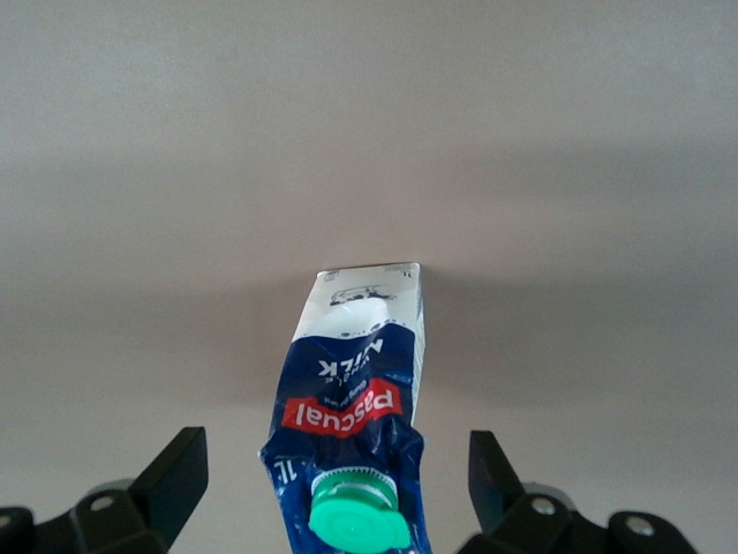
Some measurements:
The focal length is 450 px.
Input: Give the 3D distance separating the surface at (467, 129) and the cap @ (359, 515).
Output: About 0.232 metres apart.
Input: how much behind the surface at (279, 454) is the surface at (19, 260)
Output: It's 0.181 metres farther away.
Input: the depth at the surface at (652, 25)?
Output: It's 0.259 metres away.
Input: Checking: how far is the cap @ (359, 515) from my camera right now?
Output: Its depth is about 0.147 metres.
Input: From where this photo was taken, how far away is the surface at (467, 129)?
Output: 0.286 metres, roughly.
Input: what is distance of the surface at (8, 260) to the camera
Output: About 0.338 metres from the camera.
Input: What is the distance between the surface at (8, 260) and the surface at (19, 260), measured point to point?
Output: Estimated: 0.008 metres.
